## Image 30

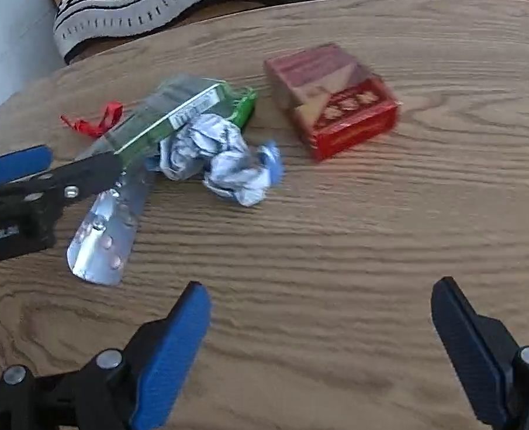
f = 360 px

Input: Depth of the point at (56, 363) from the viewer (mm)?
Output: 184
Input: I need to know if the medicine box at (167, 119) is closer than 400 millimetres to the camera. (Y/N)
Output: Y
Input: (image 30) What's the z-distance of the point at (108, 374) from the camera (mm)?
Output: 72
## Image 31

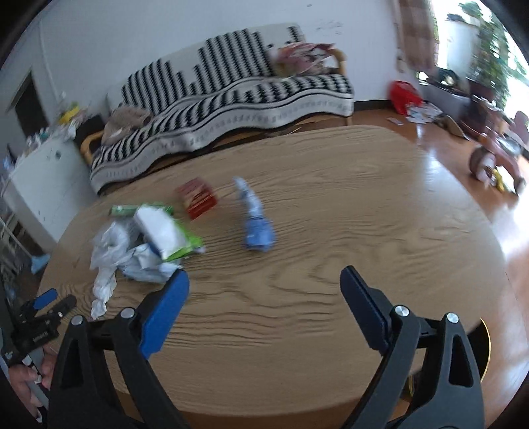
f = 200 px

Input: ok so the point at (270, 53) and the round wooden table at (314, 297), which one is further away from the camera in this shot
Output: point at (270, 53)
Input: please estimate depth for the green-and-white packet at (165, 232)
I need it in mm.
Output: 264
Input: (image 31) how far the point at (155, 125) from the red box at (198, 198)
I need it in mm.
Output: 912
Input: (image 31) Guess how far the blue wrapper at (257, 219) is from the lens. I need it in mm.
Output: 266
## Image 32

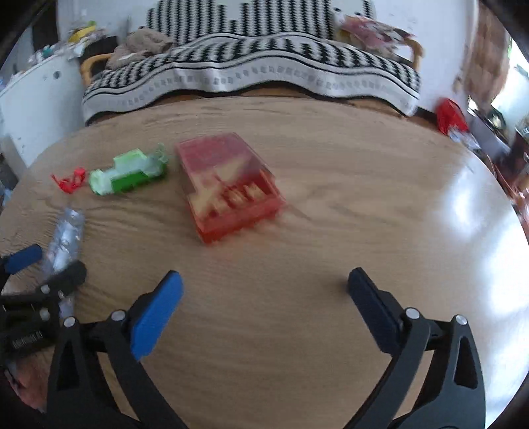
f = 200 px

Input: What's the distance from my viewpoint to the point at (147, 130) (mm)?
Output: 231
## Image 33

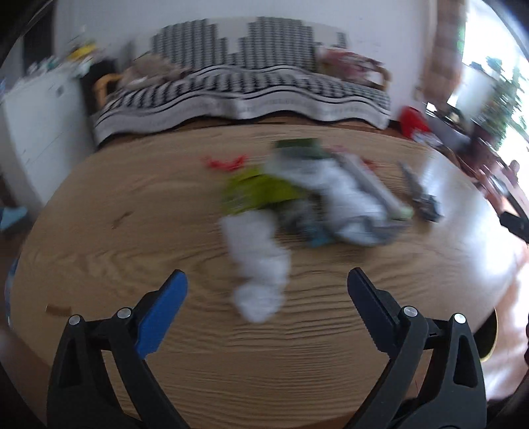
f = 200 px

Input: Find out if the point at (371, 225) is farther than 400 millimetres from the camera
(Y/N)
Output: N
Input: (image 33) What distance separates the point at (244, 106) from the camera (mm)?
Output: 846
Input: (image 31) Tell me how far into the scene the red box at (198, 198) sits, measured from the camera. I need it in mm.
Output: 344
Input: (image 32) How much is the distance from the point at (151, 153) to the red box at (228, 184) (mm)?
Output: 137
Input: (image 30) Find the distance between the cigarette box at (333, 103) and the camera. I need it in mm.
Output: 199
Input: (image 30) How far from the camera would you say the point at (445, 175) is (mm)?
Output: 177
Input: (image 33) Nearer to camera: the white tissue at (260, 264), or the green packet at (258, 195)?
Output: white tissue
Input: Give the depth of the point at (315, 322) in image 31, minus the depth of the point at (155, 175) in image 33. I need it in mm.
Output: -140
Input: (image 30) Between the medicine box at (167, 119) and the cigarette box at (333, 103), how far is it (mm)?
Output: 99
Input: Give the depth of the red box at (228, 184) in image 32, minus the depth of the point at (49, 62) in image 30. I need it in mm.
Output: -1245
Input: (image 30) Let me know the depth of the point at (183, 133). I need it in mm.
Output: 205
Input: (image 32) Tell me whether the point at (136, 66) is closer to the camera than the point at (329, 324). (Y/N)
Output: N
